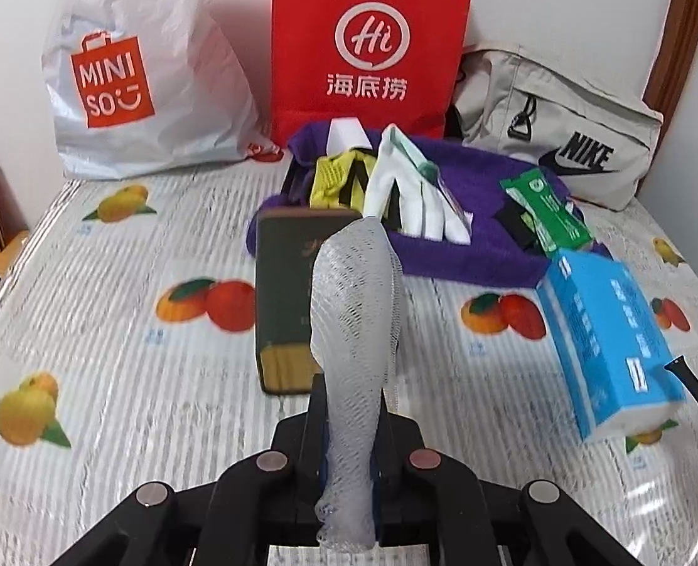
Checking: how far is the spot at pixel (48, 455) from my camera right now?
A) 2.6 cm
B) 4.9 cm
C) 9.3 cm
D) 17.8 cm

D

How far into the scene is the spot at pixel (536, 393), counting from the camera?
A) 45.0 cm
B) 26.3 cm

B

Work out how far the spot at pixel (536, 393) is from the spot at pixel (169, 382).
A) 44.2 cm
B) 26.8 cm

B

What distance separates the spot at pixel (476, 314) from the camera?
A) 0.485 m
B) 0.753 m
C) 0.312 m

C

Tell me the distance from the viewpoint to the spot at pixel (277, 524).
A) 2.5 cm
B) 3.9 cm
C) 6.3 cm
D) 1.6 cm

C

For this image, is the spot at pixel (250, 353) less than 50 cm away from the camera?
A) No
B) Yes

B

